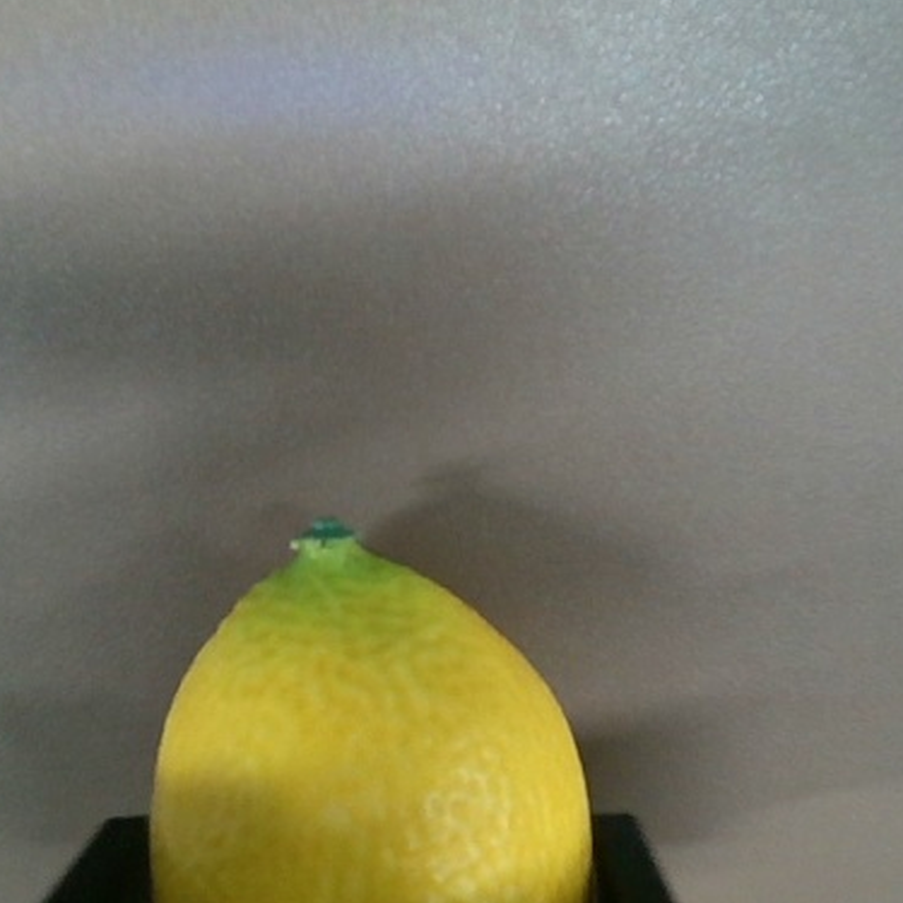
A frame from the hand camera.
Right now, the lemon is 5.2 centimeters from the gripper tips.
